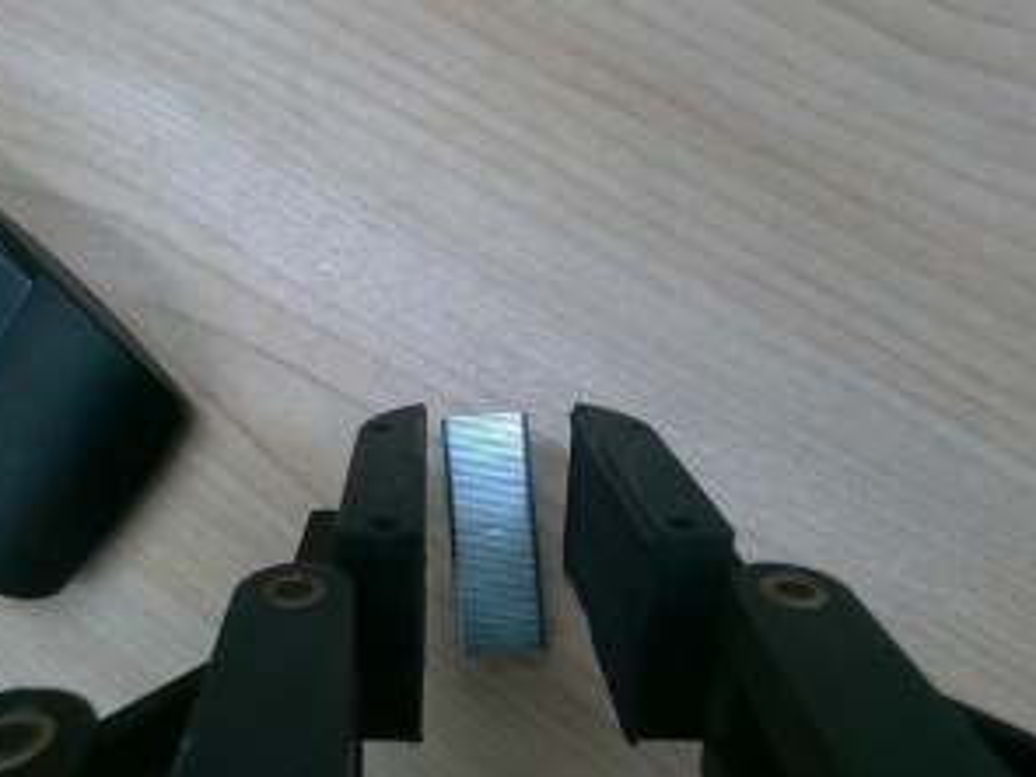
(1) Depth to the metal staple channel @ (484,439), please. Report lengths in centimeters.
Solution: 9.9
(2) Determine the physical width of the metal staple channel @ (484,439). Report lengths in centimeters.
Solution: 1.0
